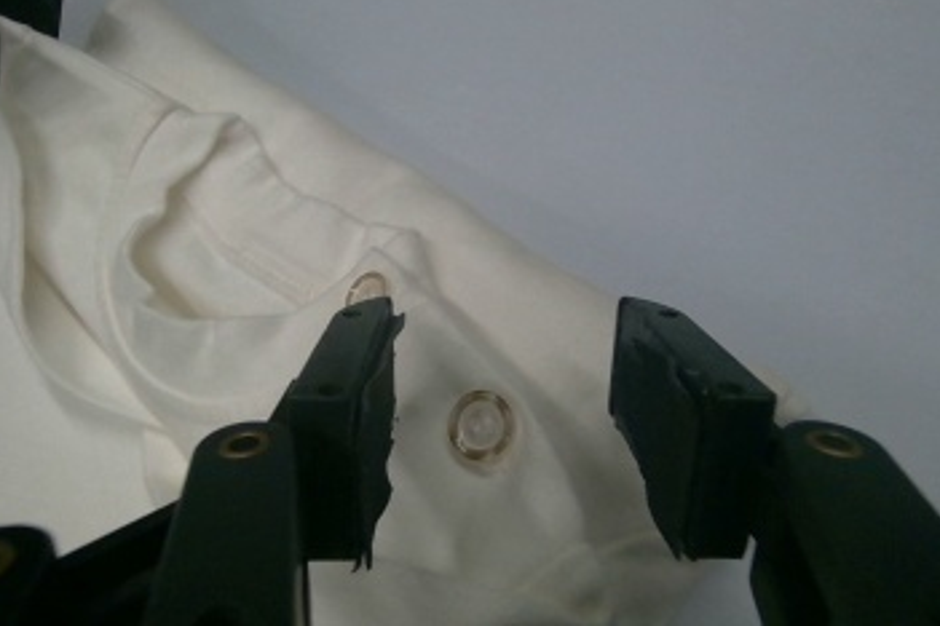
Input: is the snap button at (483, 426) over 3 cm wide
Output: nope
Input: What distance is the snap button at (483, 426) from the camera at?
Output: 11.7 cm
